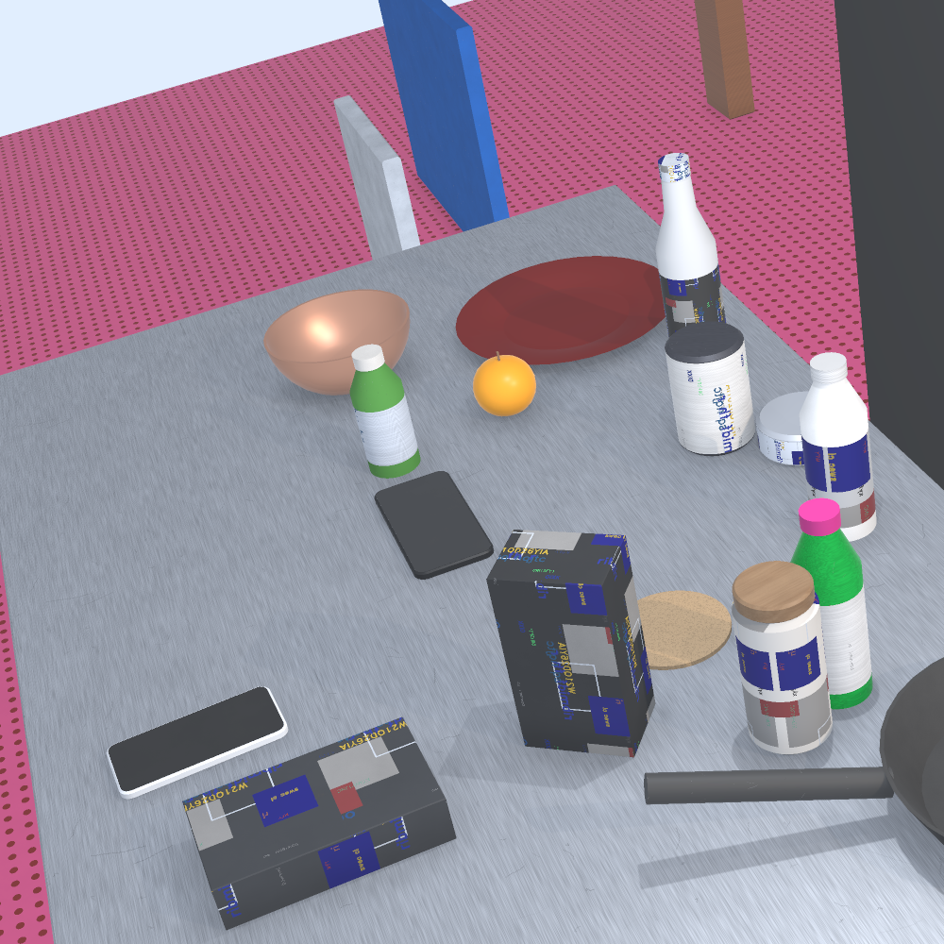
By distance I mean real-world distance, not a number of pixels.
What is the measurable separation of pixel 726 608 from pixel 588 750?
0.196 m

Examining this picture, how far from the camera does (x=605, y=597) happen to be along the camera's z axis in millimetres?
1292

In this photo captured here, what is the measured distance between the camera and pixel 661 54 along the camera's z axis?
528.9cm

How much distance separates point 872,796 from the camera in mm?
1244

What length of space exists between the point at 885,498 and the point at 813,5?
411.4 cm

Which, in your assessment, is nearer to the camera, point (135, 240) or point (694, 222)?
point (694, 222)

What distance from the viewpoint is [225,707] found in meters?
1.508

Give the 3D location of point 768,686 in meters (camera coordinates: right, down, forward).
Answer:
(0.217, 0.157, 1.302)

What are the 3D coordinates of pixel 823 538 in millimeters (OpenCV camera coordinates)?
(257, 49, 1304)

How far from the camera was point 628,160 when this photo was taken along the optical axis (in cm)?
468.7

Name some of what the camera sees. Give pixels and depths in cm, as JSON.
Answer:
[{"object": "phone", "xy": [195, 742], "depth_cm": 147.6}]

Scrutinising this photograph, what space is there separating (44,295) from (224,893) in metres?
3.600

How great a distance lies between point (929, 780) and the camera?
4.221 feet

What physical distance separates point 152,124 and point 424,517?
13.821 ft

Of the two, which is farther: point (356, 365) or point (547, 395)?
point (547, 395)

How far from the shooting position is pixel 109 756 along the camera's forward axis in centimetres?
148.2

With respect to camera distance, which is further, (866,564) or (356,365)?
(356,365)

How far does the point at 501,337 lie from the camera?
1970 mm
